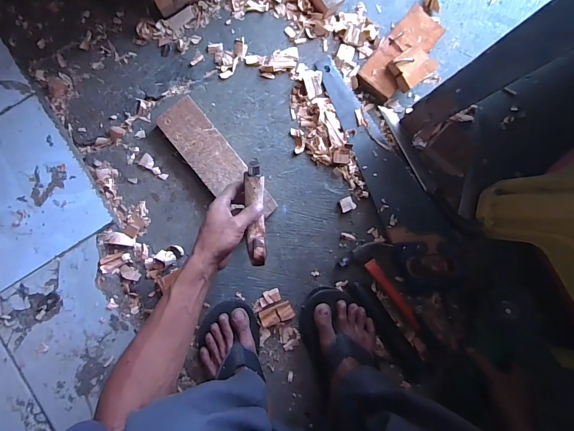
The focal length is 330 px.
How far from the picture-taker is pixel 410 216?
0.648m

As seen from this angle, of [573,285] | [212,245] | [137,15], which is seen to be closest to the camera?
[212,245]

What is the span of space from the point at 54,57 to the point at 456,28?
31.40 inches

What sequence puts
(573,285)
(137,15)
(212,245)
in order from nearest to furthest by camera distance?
(212,245)
(573,285)
(137,15)

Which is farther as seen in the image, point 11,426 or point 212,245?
point 11,426

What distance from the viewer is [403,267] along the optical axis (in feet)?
2.138

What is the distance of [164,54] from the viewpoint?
2.036 ft

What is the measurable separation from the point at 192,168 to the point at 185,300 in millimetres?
265

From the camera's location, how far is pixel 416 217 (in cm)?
64.7

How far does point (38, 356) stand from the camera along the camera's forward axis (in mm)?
583

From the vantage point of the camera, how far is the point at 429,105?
569 millimetres

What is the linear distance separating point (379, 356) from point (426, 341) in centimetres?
8.9

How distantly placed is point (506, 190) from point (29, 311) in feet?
2.936

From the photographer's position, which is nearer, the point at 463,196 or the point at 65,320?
the point at 65,320

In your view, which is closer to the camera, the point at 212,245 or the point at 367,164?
the point at 212,245

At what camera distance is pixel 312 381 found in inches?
25.35

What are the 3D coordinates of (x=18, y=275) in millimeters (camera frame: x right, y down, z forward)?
(-499, 111, 581)

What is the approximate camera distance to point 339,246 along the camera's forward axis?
0.659 m

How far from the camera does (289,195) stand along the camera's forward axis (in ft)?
2.131

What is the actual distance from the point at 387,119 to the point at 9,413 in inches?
35.06

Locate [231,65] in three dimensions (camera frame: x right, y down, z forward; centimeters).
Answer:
(-11.0, -29.5, 63.2)

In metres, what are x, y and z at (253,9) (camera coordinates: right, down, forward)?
(-0.067, -0.407, 0.634)

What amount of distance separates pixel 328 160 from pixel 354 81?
0.523 feet
